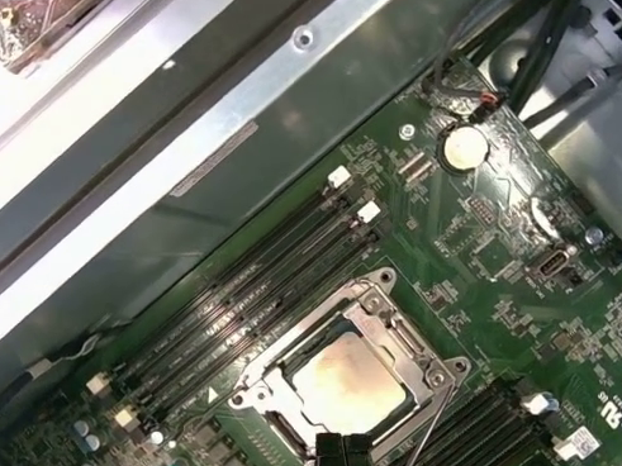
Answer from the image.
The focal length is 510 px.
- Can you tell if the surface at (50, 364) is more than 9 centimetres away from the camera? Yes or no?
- Yes
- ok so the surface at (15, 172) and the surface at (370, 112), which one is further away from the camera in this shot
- The surface at (15, 172)
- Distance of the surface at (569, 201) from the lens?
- 24 centimetres
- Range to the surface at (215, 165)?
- 14 centimetres
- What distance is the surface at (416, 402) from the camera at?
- 23 centimetres
